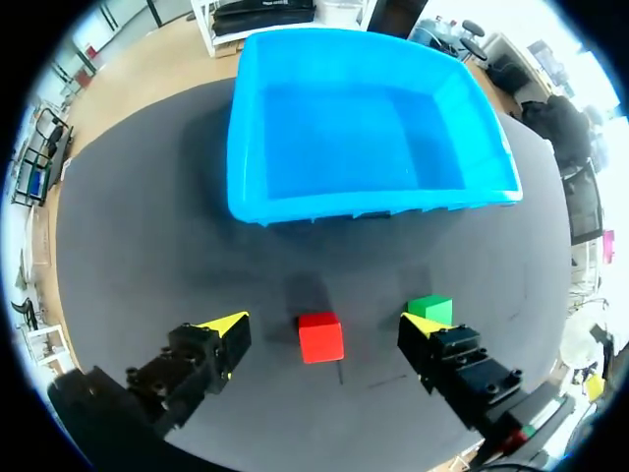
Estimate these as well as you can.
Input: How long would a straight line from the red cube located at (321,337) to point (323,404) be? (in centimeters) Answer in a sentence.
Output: A string stretched from the red cube located at (321,337) to point (323,404) would measure 9.2 cm.
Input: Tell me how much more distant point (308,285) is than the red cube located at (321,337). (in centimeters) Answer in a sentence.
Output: Along the optical axis, point (308,285) is offset behind the red cube located at (321,337) by 3.0 cm.
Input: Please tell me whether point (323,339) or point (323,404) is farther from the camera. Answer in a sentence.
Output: Of point (323,339) and point (323,404), the camera is farther from point (323,404).
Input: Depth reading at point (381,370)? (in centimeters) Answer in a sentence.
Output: The estimated depth of point (381,370) from the camera is 16.1 cm.
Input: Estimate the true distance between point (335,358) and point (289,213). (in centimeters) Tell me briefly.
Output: The distance of point (335,358) from point (289,213) is about 10.7 cm.
